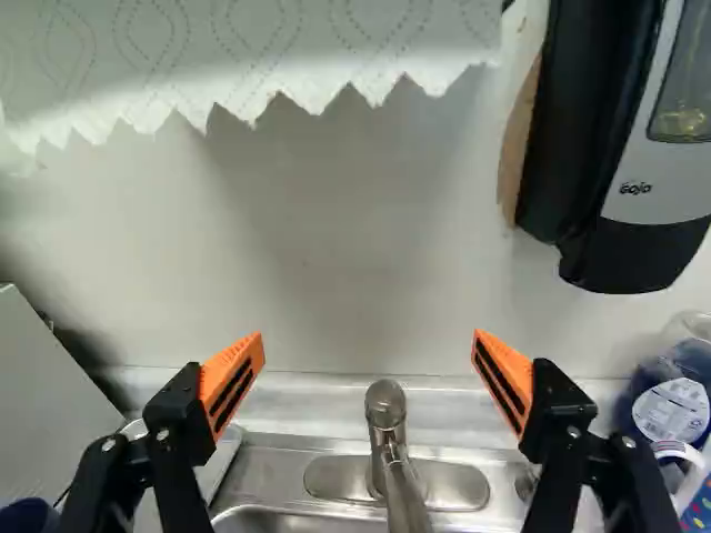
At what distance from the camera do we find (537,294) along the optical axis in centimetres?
32.7

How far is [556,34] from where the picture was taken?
0.621 feet

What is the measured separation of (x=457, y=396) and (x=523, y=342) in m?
0.12

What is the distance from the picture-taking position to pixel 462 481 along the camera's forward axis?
14.58 inches

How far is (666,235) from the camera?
181 millimetres

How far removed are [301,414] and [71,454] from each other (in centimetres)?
34.5

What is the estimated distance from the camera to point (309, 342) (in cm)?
41.3

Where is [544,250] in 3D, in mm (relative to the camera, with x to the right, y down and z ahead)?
(203, -30, 298)

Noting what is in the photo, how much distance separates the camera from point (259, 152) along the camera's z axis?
28.0 centimetres

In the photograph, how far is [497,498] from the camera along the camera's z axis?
1.154 ft

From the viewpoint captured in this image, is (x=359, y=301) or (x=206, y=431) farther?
(x=359, y=301)

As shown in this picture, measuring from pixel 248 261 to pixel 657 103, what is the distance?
1.279 ft

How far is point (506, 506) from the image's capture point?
1.123 ft

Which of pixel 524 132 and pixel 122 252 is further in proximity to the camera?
pixel 122 252

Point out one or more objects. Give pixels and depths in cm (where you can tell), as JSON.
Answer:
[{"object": "paper towels", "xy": [268, 57]}, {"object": "wall dispenser", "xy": [666, 199], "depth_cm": 16.8}]

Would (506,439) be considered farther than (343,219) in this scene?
Yes

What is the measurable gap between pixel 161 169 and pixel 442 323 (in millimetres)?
394

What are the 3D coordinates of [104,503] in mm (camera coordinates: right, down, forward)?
(-84, 74, 82)
